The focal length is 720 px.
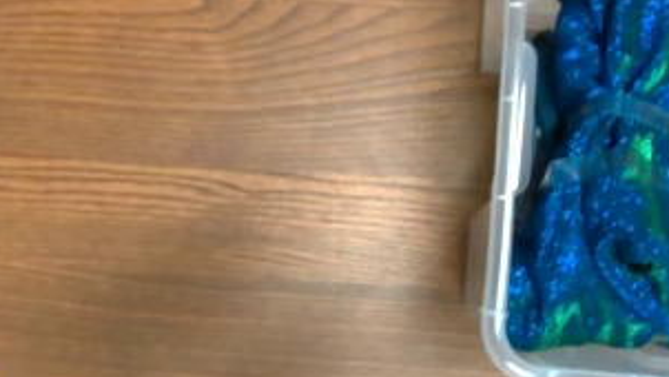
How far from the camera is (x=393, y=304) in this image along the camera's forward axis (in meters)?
0.48

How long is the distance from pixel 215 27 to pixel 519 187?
0.805 feet

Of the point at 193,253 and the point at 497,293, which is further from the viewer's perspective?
the point at 193,253

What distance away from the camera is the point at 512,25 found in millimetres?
370

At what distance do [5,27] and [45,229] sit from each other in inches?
5.66

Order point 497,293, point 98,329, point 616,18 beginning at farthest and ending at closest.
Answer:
1. point 98,329
2. point 616,18
3. point 497,293

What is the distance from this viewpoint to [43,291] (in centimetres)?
47.7

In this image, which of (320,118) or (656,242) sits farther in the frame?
(320,118)

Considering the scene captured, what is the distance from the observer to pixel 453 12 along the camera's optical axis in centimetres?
50.6

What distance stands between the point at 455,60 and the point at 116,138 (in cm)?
24.0

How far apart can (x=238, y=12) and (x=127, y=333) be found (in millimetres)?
230

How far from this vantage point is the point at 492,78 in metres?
0.50

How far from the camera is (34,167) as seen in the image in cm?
48.4

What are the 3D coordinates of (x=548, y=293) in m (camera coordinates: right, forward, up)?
(0.106, 0.358, -0.052)

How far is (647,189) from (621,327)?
7.0 cm

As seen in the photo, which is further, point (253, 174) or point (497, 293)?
point (253, 174)

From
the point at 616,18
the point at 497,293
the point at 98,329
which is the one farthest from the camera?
the point at 98,329

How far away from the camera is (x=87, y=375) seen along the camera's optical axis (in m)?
0.47

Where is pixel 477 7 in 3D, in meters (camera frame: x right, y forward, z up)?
(0.102, 0.508, 0.129)

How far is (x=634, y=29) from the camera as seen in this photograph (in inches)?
15.22

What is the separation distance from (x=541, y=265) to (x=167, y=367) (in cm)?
25.4

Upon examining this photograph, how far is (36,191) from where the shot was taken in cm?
48.3

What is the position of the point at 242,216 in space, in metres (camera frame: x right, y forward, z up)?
(-0.062, 0.486, -0.018)
